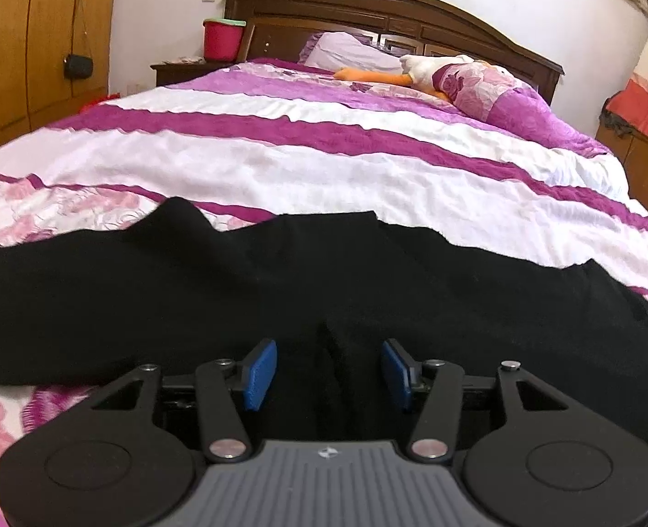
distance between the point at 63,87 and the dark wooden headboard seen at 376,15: 193.5 centimetres
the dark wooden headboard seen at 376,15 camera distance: 156.6 centimetres
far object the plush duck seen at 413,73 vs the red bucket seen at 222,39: the red bucket
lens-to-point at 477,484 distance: 4.6 centimetres
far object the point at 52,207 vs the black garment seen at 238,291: the point at 52,207
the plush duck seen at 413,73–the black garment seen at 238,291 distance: 146.0 centimetres
